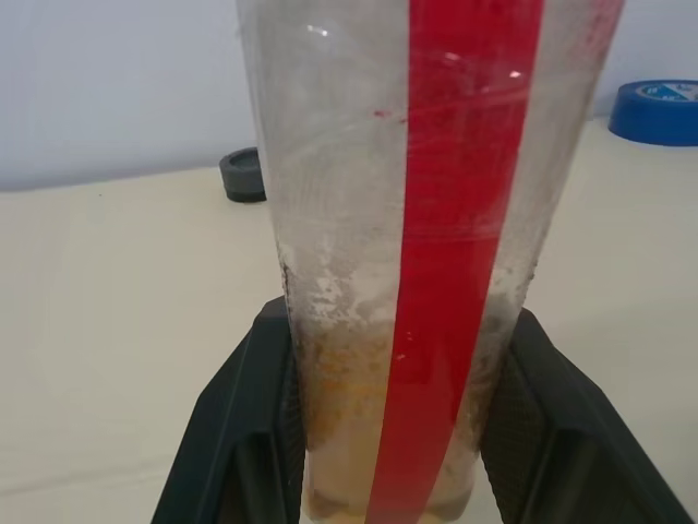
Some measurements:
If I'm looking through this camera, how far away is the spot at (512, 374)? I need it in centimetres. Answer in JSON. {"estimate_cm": 6.5}
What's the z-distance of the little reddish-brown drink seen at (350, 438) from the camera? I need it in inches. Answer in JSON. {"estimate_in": 2.8}
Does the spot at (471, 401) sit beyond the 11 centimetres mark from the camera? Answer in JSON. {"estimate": false}
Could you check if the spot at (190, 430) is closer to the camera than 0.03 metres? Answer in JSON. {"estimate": false}
